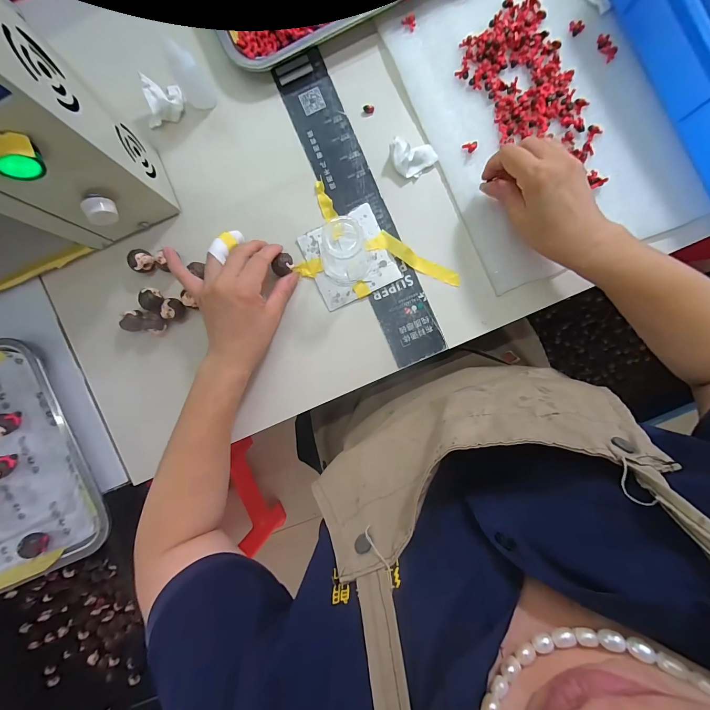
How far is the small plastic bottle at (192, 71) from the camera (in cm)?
32.8
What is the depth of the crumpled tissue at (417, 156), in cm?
34.3
